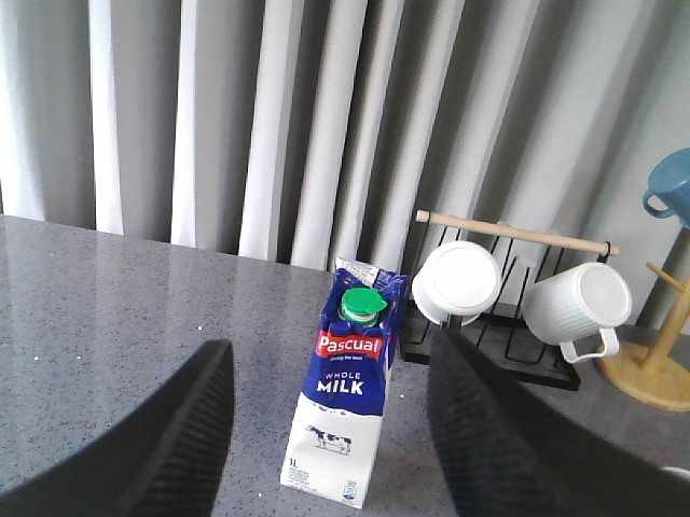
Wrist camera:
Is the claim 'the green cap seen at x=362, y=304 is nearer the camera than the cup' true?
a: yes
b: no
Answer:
a
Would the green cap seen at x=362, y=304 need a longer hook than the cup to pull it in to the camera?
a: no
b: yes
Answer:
a
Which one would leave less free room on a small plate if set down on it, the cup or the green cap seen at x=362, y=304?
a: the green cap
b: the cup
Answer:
b
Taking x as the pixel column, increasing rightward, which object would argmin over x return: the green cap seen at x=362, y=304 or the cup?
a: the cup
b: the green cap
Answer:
b
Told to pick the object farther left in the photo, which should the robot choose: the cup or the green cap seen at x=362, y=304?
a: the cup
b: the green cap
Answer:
b
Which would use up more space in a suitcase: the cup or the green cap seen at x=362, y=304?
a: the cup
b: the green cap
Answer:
a
